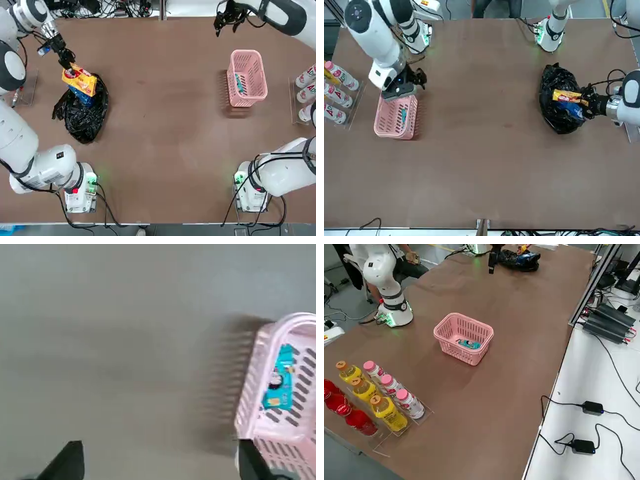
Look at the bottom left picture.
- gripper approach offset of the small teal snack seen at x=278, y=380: 33 cm
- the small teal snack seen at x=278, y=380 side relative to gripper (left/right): right
